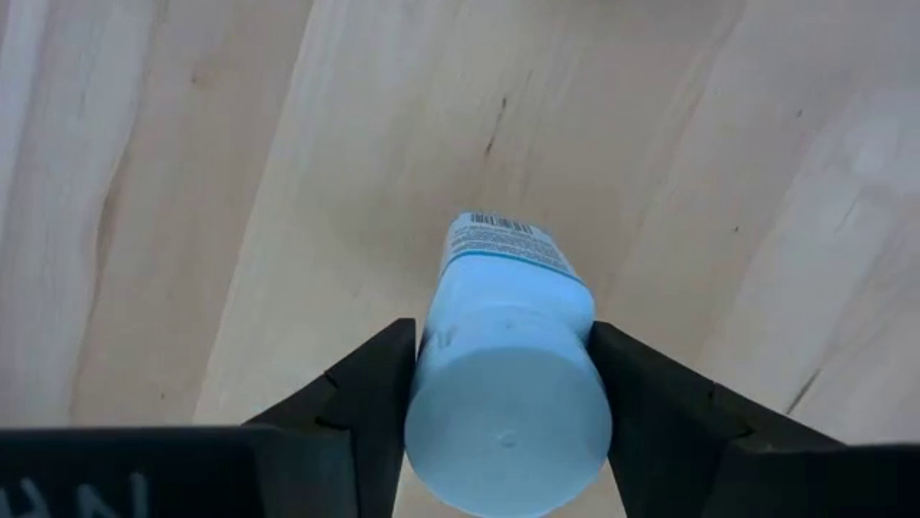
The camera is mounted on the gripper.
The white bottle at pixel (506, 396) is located 24 millimetres from the end effector's fingertips.
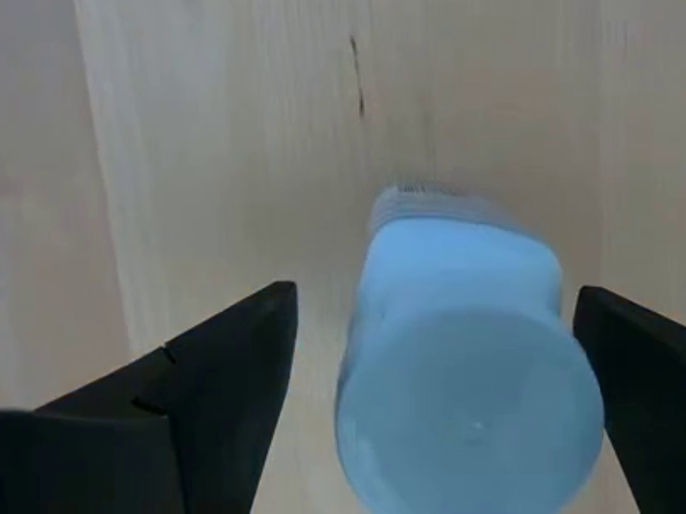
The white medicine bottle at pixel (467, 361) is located 36 millimetres from the end effector's fingertips.
